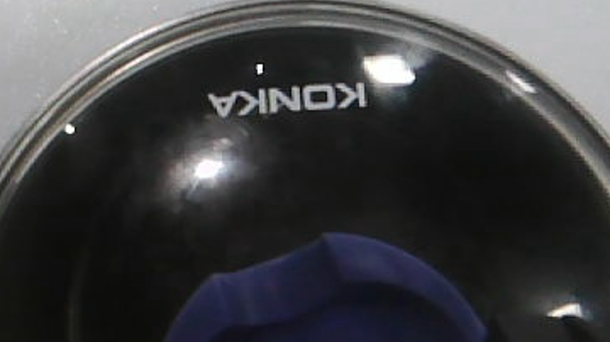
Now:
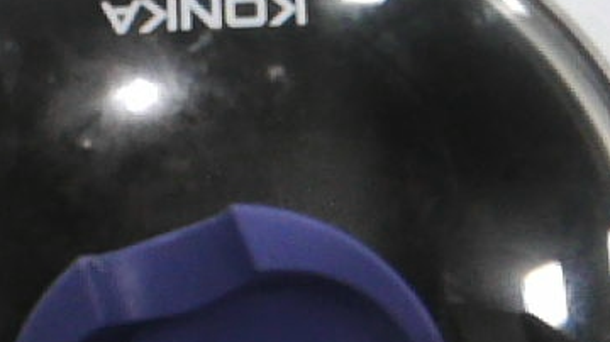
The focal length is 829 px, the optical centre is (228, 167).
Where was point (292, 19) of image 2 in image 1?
[355, 103]
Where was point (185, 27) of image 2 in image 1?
[273, 111]
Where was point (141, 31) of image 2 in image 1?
[239, 114]
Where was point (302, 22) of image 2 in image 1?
[363, 105]
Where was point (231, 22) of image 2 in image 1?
[308, 106]
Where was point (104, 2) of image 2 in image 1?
[210, 94]
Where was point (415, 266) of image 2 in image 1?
[466, 290]
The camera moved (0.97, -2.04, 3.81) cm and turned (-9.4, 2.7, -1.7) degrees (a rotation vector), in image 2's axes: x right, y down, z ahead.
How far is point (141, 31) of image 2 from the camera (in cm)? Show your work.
In image 1: (239, 114)
Lens distortion: small
Corrected for the turn = (239, 114) rotated by (9.4, -2.7, 1.7) degrees = (203, -26)
Parallax in x = 203 - 141 = 62 px
Pixels from centre = 203 - 228 = -25 px
Depth = (focal length · move right - pixels from centre · move ahead) / parallax = (829 · 0.97 - (-25) · 3.81) / 62 = (804.13 - (-95.25)) / 62 = 899.38 / 62 = 14.5 cm
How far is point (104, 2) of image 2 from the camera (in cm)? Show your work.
In image 1: (210, 94)
Lens distortion: small
Corrected for the turn = (210, 94) rotated by (9.4, -2.7, 1.7) degrees = (174, -48)
Parallax in x = 174 - 104 = 70 px
Pixels from centre = 174 - 228 = -54 px
Depth = (focal length · move right - pixels from centre · move ahead) / parallax = (829 · 0.97 - (-54) · 3.81) / 70 = (804.13 - (-205.74)) / 70 = 1009.87 / 70 = 14.4 cm
